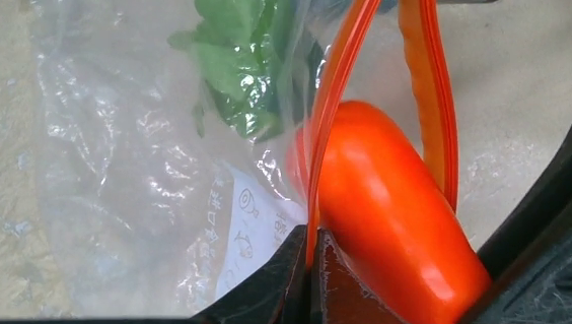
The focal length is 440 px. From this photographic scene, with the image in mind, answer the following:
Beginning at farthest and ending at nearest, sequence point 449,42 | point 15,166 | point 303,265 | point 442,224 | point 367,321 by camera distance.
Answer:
point 15,166
point 449,42
point 442,224
point 303,265
point 367,321

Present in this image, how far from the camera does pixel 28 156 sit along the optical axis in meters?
0.316

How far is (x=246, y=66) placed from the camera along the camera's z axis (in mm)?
297

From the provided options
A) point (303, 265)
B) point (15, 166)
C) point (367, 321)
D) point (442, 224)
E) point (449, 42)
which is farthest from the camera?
point (15, 166)

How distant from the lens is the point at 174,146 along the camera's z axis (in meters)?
0.310

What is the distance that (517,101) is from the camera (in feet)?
0.959

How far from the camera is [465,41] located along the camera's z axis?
28.8 cm

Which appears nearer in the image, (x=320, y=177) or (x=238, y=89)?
(x=320, y=177)

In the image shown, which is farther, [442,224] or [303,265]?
[442,224]

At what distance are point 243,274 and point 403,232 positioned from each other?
19.9 cm

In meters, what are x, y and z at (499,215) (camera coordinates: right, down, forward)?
(0.158, 0.040, 0.307)

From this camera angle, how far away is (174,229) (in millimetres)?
319

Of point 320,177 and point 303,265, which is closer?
point 303,265

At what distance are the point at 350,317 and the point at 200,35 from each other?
0.838ft

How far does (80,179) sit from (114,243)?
1.96 inches

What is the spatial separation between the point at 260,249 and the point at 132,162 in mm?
106

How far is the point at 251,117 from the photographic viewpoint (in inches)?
11.92

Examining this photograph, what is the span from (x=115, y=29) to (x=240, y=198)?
0.138m

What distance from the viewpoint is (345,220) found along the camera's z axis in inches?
5.80

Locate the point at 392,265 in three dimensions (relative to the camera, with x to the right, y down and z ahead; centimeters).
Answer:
(3.5, 3.4, 14.1)

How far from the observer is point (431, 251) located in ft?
0.448

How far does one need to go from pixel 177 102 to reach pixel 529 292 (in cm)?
24.6

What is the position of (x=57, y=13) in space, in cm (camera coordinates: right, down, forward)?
(-14.6, -9.6, 29.9)
